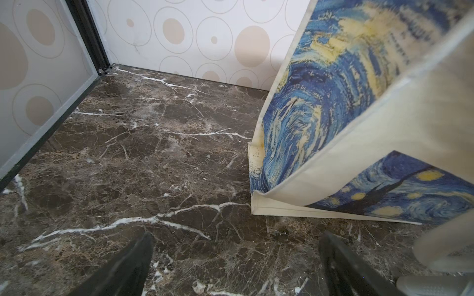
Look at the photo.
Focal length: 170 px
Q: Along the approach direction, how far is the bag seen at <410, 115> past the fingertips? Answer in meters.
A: Approx. 0.046 m
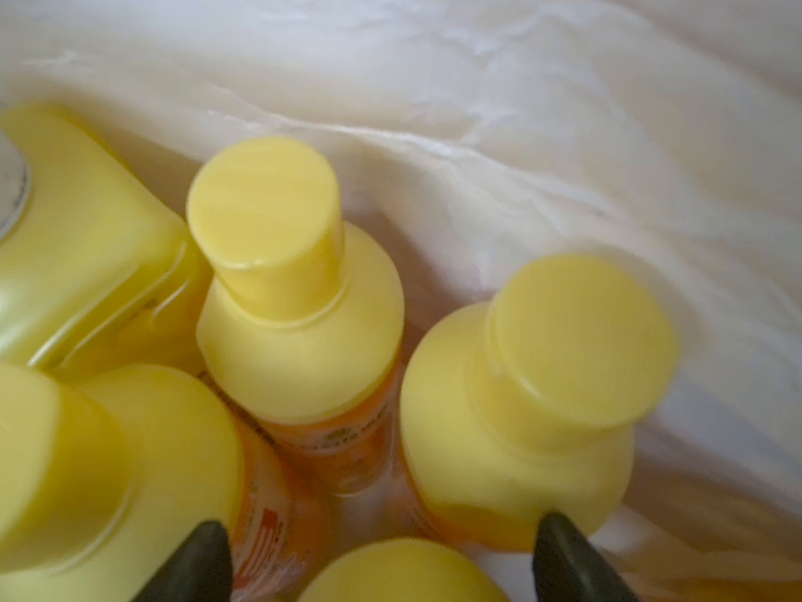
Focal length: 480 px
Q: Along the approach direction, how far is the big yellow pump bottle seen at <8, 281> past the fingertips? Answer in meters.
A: Approx. 0.025 m
